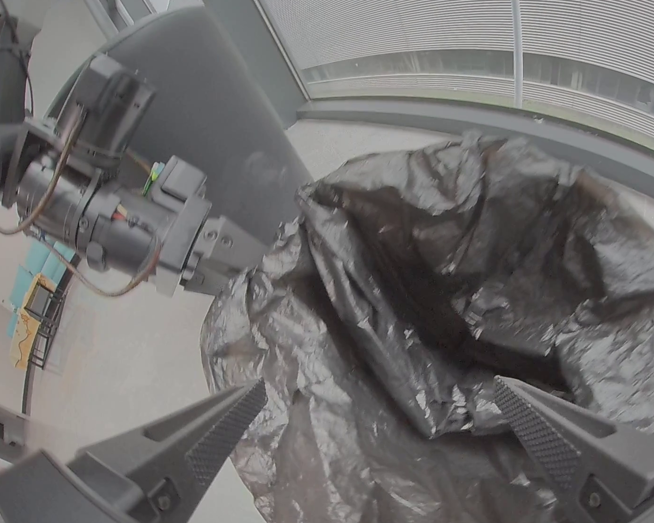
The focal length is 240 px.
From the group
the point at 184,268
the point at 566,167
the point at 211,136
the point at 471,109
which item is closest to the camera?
the point at 566,167

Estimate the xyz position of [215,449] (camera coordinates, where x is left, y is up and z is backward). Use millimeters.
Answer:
(36, -56, -62)

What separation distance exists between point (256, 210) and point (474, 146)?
0.289 meters

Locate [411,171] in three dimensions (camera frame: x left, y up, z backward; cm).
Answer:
(-4.5, 5.0, -12.3)

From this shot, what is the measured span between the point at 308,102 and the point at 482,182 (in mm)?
1076

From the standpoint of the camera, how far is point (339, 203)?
13.9cm

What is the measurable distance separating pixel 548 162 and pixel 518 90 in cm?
49.6

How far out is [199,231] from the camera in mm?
147

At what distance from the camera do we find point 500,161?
0.350 feet

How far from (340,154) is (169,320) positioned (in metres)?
0.653

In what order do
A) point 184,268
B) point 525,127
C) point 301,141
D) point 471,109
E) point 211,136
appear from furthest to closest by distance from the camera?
point 301,141 > point 471,109 > point 525,127 > point 211,136 > point 184,268

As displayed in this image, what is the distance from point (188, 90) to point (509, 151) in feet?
1.018

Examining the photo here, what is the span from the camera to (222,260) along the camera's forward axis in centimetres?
14.7

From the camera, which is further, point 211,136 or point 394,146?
point 394,146

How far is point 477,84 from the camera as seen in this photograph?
42.1cm

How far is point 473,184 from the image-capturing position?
11.2 centimetres

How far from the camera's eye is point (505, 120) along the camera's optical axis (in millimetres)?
397

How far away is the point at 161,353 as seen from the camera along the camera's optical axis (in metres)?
0.567

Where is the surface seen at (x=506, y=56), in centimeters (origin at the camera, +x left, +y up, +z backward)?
(-34.2, 42.5, -31.7)

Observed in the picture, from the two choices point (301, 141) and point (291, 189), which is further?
point (301, 141)

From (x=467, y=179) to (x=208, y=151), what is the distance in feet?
0.914

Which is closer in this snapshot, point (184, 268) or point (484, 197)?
point (484, 197)

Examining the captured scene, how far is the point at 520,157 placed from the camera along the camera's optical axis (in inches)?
3.97
